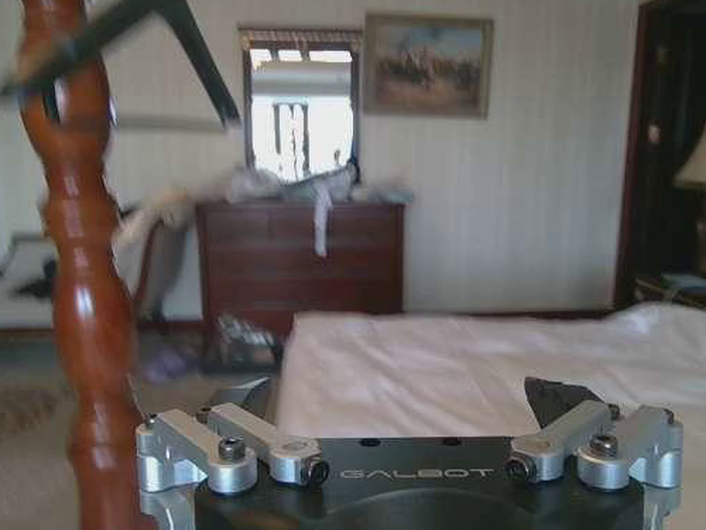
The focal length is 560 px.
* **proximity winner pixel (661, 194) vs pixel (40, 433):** pixel (40, 433)
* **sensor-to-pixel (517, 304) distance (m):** 3.87
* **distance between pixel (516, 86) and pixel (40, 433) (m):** 3.27
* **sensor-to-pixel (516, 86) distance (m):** 3.59
